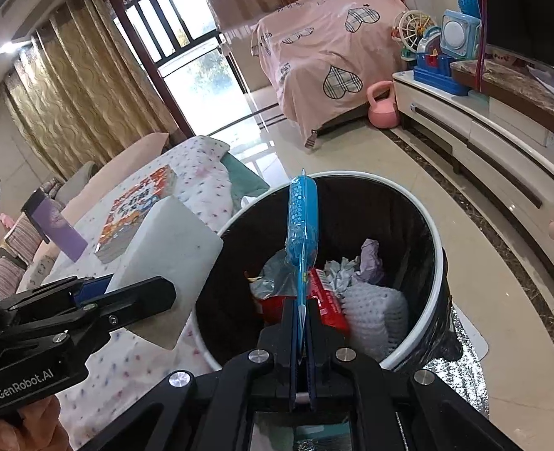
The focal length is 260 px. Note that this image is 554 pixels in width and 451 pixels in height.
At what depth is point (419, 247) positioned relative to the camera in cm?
16.7

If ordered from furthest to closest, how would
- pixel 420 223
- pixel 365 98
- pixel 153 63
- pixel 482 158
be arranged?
pixel 153 63 > pixel 365 98 > pixel 482 158 > pixel 420 223

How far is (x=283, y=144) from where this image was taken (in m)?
1.545

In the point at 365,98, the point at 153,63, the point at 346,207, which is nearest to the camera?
the point at 346,207

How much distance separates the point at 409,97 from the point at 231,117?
6.679 ft

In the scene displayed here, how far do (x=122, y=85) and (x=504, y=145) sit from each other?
250.1cm

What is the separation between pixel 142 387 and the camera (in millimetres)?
187

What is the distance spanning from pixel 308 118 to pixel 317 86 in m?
0.177

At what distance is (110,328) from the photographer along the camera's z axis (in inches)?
3.55

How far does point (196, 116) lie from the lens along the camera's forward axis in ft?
10.002

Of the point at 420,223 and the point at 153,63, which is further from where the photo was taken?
the point at 153,63

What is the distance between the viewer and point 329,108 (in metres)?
1.213

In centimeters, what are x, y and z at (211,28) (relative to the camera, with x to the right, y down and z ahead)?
(-93.3, -265.8, 261.5)

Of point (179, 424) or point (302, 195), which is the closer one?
point (179, 424)

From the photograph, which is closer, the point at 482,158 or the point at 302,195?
the point at 302,195

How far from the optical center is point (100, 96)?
1.676m

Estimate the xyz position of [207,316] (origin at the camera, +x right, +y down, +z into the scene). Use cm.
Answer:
(-5.9, 7.4, 19.7)

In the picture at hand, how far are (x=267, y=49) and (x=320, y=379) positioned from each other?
198.1 centimetres

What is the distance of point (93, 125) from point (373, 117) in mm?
2357

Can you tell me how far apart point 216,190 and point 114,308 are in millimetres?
310

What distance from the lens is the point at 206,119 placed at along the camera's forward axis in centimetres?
300.1

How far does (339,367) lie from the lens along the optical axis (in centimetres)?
7.1

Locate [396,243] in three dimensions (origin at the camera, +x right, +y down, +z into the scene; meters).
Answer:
(0.109, 0.016, 0.217)
